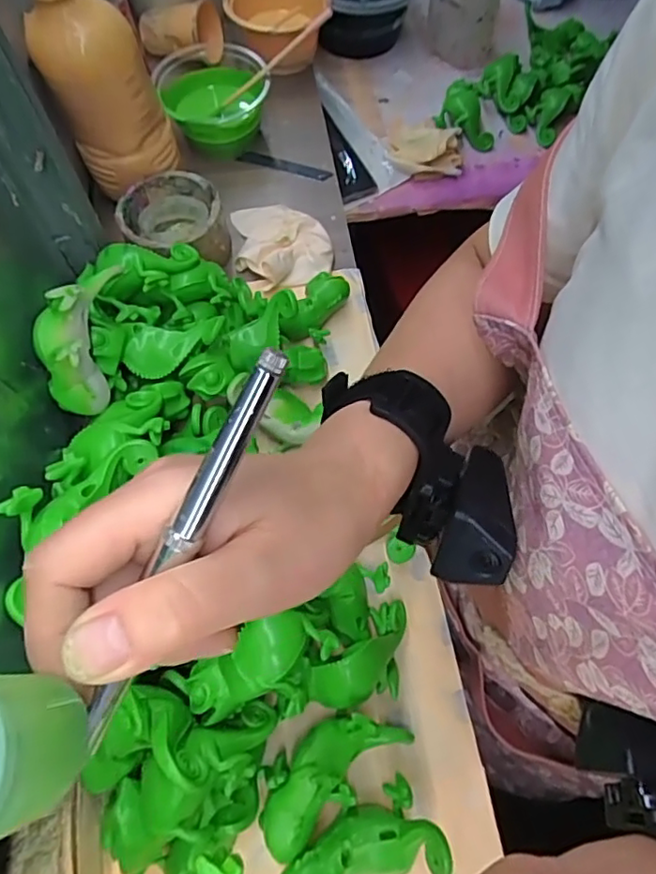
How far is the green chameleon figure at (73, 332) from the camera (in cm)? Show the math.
Edge pixels: (105, 268), (91, 417)
Real size ≈ 9.6 cm
Size in pixels = √((105 − 91)² + (417 − 268)²) = 150 px
Focal length ≈ 580 px
Distance from the camera = focal length × real size ÷ size in pixels = 580 × 9.6 ÷ 150 = 37.1 cm
